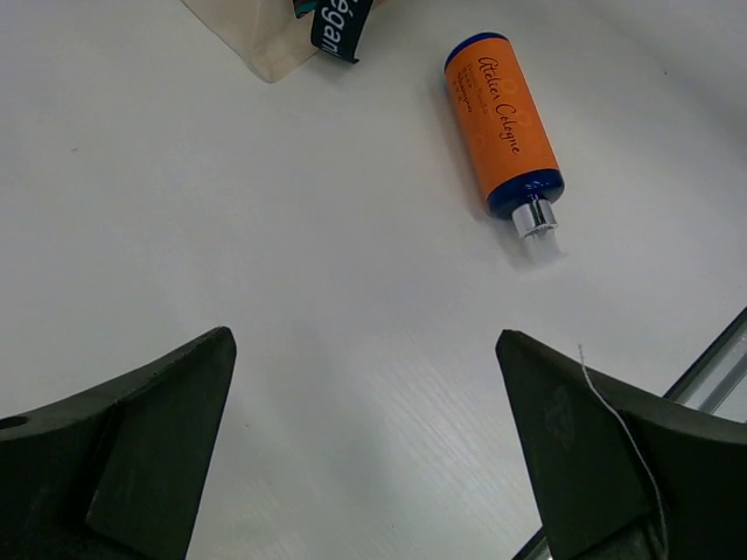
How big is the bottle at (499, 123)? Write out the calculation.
Physical span ≈ 17.7 cm
Edges: (470, 38), (546, 256)
Span in the image = √((546 - 470)² + (256 - 38)²) = 231 px
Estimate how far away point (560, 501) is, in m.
0.103
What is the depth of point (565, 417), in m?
0.100
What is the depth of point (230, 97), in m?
0.371
